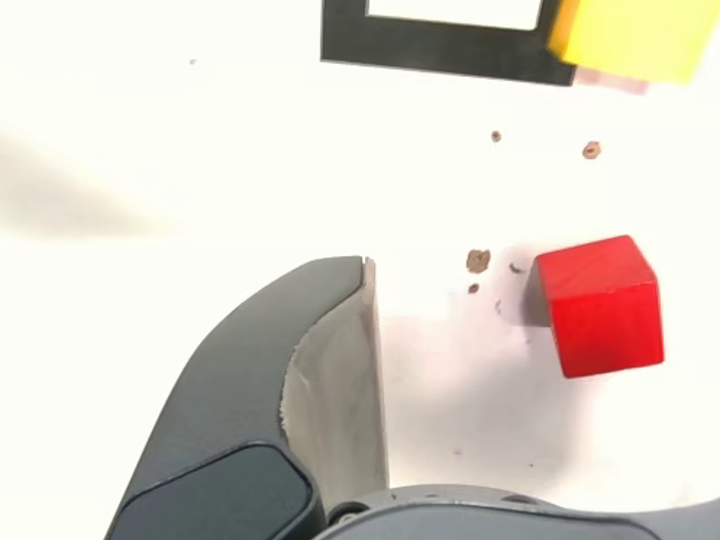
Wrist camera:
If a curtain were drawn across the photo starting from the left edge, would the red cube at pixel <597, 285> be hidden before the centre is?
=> no
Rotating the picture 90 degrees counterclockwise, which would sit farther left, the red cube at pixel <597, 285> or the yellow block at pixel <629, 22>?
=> the yellow block
